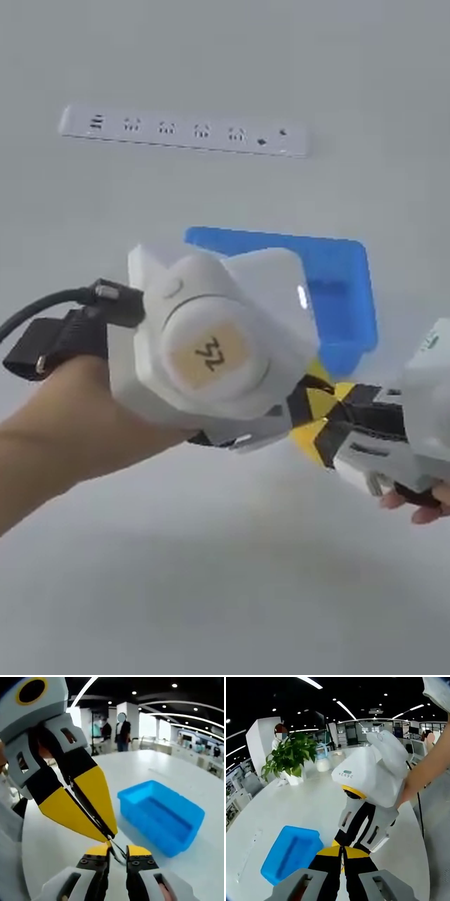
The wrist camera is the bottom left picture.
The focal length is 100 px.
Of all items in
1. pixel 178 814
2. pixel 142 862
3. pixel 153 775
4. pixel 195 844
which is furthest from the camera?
pixel 153 775

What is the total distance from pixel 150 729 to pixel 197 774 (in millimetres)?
4686

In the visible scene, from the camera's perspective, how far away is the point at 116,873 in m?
0.115

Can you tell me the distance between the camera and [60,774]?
48.3 cm

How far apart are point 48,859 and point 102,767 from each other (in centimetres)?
47.3

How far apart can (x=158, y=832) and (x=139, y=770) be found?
36.8 cm

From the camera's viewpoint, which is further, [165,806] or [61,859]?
[165,806]

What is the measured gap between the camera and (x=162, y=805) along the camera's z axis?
0.237 metres

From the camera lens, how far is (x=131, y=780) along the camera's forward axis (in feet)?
1.236

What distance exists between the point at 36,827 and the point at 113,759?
1.971ft

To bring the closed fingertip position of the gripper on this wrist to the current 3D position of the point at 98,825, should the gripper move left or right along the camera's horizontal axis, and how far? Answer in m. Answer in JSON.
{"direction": "left", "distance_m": 0.021}

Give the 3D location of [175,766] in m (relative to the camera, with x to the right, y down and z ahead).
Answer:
(0.411, -0.154, 0.545)

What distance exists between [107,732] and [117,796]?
8.150 ft

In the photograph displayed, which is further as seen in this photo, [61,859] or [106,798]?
[61,859]

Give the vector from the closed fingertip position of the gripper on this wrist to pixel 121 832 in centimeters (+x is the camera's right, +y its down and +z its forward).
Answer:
(0.9, 1.7, 6.6)

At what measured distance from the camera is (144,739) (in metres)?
2.543

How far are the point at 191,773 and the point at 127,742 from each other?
7.351ft

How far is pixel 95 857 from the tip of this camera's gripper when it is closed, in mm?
59

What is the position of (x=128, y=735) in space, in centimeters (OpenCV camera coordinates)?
(39.6, -139.7, 228.7)

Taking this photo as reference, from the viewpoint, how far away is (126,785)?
1.128ft

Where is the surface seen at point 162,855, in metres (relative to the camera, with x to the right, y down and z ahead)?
(0.090, 0.119, 0.132)

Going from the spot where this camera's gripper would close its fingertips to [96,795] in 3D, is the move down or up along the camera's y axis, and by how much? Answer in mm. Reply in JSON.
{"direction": "up", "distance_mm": 67}

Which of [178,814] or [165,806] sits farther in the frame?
[165,806]

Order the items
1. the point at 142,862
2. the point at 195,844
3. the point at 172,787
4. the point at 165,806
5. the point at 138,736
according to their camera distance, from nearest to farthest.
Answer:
1. the point at 142,862
2. the point at 195,844
3. the point at 165,806
4. the point at 172,787
5. the point at 138,736

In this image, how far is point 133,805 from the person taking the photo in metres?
0.180

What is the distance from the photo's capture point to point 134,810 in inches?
7.21

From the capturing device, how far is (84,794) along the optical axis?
0.207ft
